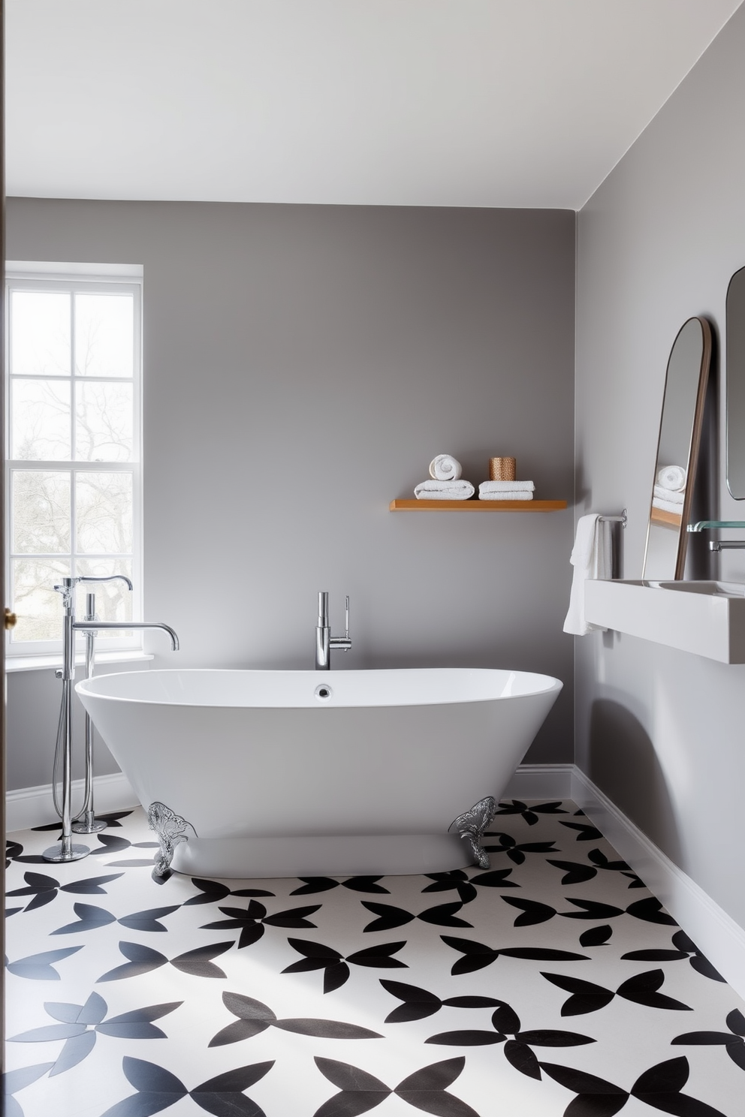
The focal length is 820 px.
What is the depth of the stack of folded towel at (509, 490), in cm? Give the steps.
Edge pixels: (478, 490), (534, 490)
Physical span ≈ 24.4 cm
Span in pixels = 534 - 478 = 56 px
Depth = focal length × physical span / span in pixels = 820 × 24.4 / 56 = 357.3 cm
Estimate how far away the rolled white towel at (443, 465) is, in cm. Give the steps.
Edge pixels: (428, 468), (461, 468)
Physical span ≈ 14.7 cm
Span in pixels = 461 - 428 = 33 px
Depth = focal length × physical span / span in pixels = 820 × 14.7 / 33 = 365.3 cm
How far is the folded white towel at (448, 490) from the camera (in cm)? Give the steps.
Edge pixels: (414, 490), (474, 490)
Physical span ≈ 26.8 cm
Span in pixels = 474 - 414 = 60 px
Depth = focal length × physical span / span in pixels = 820 × 26.8 / 60 = 366.3 cm
